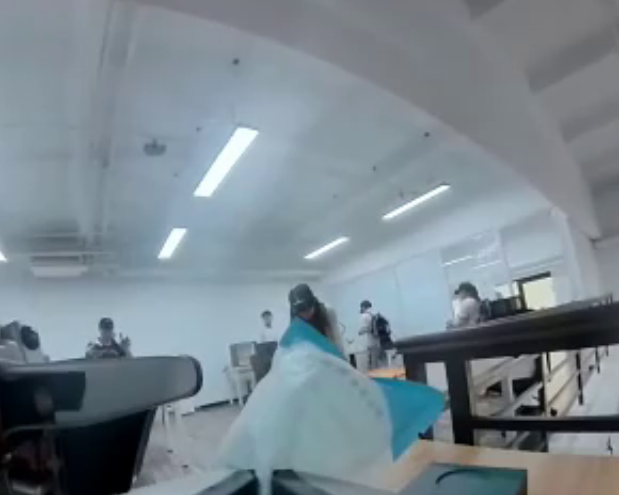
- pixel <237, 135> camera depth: 2.7 meters.
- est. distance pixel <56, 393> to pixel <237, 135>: 2.8 meters.
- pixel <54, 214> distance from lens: 3.8 meters.
